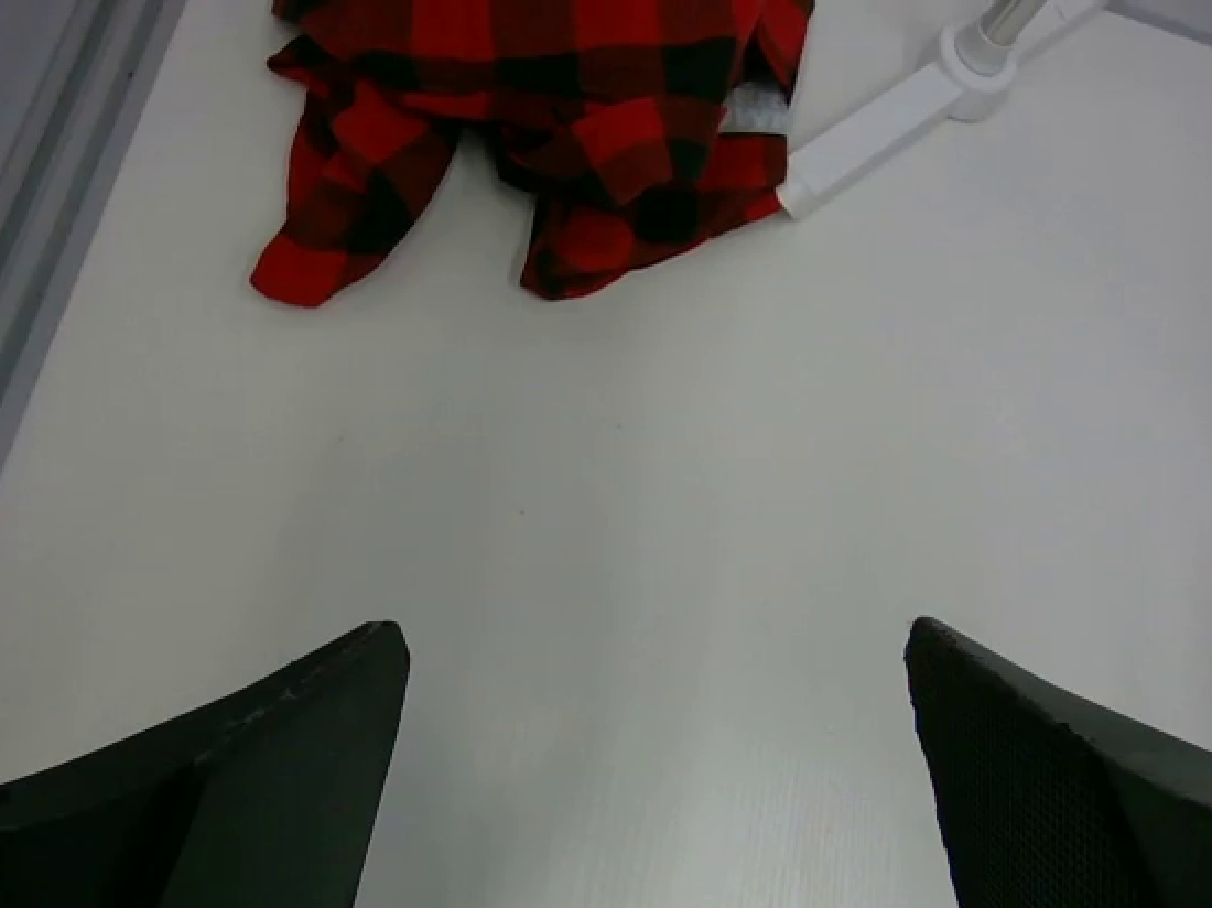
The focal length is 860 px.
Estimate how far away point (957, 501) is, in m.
0.477
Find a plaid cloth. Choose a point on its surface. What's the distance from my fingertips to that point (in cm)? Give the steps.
Where the fingertips would meet: at (647, 641), depth ≈ 14.9 cm
Plaid cloth: at (598, 98), depth ≈ 39.6 cm
Forward = object depth − fingertip depth = 39.6 − 14.9 = 24.7 cm
Right of the fingertips ≈ -2.1 cm
Down from the fingertips ≈ -21.9 cm
Straight-line distance = √(forward² + right² + down²) = √(24.7² + (-2.1)² + (-21.9)²) = 33.1 cm
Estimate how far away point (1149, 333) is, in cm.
53.7
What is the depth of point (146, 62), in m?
0.450
